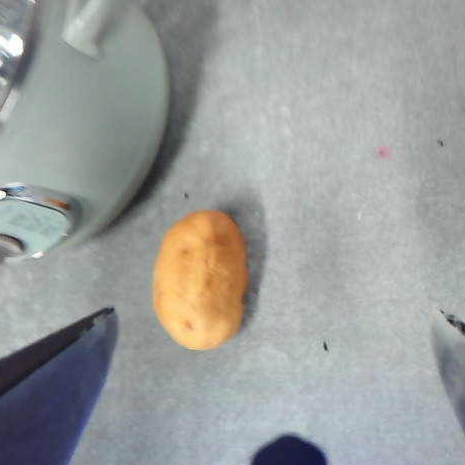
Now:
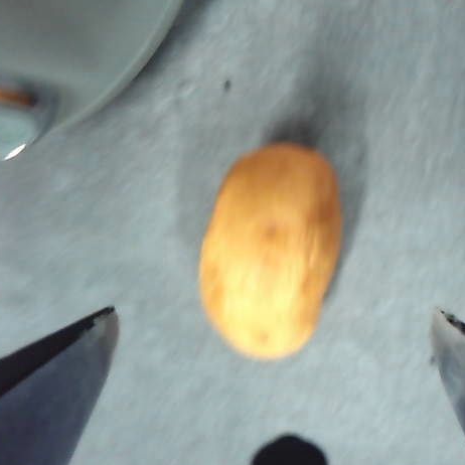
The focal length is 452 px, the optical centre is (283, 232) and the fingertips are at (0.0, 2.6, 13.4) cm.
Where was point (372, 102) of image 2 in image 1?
[264, 186]
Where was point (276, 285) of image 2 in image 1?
[189, 284]
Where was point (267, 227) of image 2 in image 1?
[182, 250]
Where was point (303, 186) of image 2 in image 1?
[203, 223]
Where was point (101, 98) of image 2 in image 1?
[109, 208]
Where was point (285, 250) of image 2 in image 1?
[193, 261]
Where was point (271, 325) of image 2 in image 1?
[190, 314]
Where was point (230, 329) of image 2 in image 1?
[168, 323]
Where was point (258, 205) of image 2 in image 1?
[178, 239]
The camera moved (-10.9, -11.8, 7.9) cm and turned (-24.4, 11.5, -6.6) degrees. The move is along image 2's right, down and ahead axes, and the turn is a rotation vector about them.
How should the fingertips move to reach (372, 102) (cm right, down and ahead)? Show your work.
In image 1: (264, 186)
Lens distortion: small
Without the rotation = (264, 186) rotated by (24.4, -11.5, 6.6) degrees = (179, -45)
Shift in x = 179 - 372 = -193 px
Pixels from centre = 179 - 283 = -104 px
Depth = (focal length * move right - pixels from centre * move ahead) / shift = (452 * (-10.9) - (-104) * 7.9) / (-193) = (-4926.8 - (-821.6)) / (-193) = -4105.2 / (-193) = 21.3 cm
Right of the camera = (x - centre x) * depth / focal length = (372 - 283) * 21.3 / 452 = 4.2 cm
Down from the camera = (y - centre y) * depth / focal length = (102 - 232) * 21.3 / 452 = -6.1 cm
From the fingertips = (right, down, depth) - fingertips = (4.2, -6.1, 21.3) - (0.0, 2.6, 13.4) = (4.2, -8.7, 7.9) cm
Would closing now pinch that exact spot? no
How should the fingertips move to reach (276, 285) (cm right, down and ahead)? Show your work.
In image 1: (189, 284)
Lens distortion: small
Without the rotation = (189, 284) rotated by (24.4, -11.5, 6.6) degrees = (86, 64)
Shift in y = 64 - 285 = -221 px
Pixels from centre = 64 - 232 = -168 px
Depth = (focal length * move down - pixels from centre * move ahead) / shift = (452 * (-11.8) - (-168) * 7.9) / (-221) = (-5333.6 - (-1327.2)) / (-221) = -4006.4 / (-221) = 18.1 cm
Right of the camera = (x - centre x) * depth / focal length = (276 - 283) * 18.1 / 452 = -0.3 cm
Down from the camera = (y - centre y) * depth / focal length = (285 - 232) * 18.1 / 452 = 2.1 cm
From the fingertips = (right, down, depth) - fingertips = (-0.3, 2.1, 18.1) - (0.0, 2.6, 13.4) = (-0.3, -0.5, 4.7) cm
Would closing now pinch that exact spot? no
